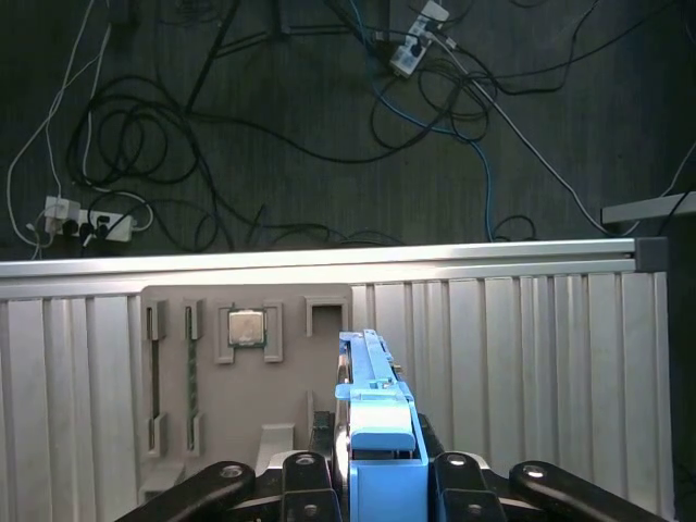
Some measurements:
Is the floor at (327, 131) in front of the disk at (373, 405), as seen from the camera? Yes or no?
No

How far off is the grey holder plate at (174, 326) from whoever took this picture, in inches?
~16.4 in

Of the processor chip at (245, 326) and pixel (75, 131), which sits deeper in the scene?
Pixel (75, 131)

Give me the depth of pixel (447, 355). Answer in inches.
~17.9 in

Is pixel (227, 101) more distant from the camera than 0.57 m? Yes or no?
Yes

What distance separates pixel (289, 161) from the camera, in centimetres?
~126.6 cm

